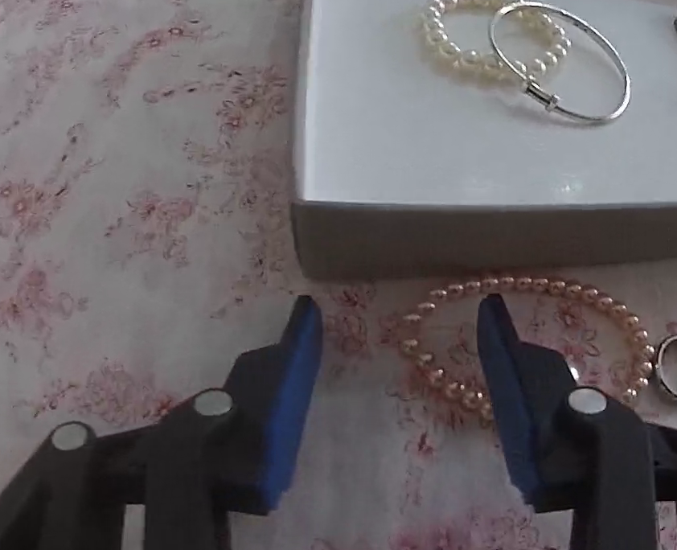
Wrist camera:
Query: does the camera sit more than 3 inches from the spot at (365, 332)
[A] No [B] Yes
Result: [B] Yes
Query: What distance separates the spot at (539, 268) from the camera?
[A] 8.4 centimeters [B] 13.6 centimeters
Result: [B] 13.6 centimeters
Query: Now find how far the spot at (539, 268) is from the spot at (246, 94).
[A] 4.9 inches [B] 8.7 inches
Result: [A] 4.9 inches
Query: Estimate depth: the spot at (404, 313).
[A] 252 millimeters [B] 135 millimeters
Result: [B] 135 millimeters
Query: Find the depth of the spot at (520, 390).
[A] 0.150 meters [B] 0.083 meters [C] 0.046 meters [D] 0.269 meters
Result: [B] 0.083 meters
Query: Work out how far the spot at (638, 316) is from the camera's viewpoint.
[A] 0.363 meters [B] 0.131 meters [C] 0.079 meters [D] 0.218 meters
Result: [B] 0.131 meters
